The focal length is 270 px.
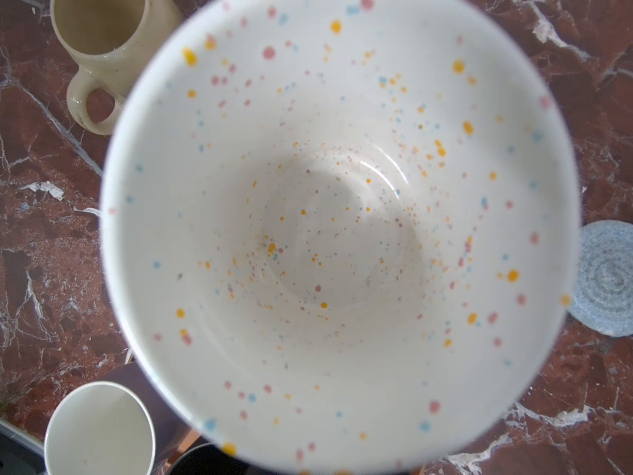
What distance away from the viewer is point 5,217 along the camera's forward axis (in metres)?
0.324

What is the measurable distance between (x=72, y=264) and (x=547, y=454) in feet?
1.748

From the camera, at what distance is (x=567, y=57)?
28.0 cm

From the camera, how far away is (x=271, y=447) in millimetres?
53

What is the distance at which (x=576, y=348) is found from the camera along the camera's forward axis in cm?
25.8

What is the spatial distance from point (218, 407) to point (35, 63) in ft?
1.601

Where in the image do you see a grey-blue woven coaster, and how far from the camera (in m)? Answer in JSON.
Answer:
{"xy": [624, 279], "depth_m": 0.253}

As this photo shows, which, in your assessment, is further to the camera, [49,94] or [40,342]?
[49,94]

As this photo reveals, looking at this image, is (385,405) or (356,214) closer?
(385,405)

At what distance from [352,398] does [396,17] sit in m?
0.076

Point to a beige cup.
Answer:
(105, 40)

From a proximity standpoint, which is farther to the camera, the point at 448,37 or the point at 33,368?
the point at 33,368

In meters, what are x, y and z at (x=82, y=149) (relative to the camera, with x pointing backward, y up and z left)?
(-0.322, 0.096, 0.274)

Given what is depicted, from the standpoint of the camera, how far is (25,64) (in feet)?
1.110

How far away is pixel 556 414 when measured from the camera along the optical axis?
0.837 ft

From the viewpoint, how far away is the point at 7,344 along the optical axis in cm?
31.2

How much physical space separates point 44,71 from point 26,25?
63mm

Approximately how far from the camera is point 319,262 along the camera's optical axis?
125mm

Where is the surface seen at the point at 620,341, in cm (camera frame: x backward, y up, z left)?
(-25.5, -9.6, -30.0)
